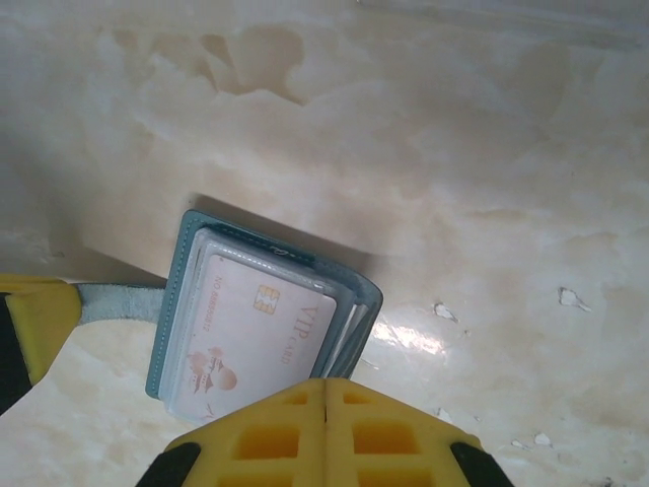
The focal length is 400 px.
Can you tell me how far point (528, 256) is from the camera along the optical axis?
16.3cm

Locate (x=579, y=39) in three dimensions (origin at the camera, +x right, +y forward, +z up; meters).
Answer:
(0.090, 0.139, 0.074)

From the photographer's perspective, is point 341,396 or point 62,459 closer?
point 341,396

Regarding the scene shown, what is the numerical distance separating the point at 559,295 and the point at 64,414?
25.5 cm

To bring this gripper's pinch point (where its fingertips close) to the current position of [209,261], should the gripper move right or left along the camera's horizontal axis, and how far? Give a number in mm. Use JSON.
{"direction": "left", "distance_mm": 47}

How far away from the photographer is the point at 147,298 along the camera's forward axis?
0.18 m

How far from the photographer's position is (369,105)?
6.03 inches

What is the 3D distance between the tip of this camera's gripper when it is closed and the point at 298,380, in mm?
79

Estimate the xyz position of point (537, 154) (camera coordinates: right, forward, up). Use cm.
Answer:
(8.2, 15.2, 3.6)

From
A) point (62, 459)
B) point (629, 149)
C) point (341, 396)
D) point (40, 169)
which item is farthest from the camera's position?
point (62, 459)

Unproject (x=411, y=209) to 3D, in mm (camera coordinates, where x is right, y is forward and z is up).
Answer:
(35, 163, 16)

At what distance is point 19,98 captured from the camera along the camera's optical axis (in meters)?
0.17

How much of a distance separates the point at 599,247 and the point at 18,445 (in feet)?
1.03

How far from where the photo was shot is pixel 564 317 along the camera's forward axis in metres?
0.17

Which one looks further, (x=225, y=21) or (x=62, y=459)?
(x=62, y=459)

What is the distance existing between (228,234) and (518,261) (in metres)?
0.12

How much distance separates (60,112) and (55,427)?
16.9 centimetres

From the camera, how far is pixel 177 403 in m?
0.18

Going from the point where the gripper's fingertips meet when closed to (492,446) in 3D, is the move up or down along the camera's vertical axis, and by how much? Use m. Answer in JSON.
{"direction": "down", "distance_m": 0.061}

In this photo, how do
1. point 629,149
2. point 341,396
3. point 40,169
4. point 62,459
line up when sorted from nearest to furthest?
1. point 341,396
2. point 629,149
3. point 40,169
4. point 62,459

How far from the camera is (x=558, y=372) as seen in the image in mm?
177

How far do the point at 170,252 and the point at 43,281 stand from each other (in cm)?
5.1

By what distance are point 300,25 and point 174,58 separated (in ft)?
0.17

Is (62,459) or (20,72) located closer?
(20,72)

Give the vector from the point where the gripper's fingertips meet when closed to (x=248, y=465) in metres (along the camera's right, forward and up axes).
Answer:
(-0.012, -0.035, 0.003)

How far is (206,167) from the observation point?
0.17 metres

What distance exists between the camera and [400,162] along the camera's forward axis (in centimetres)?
15.8
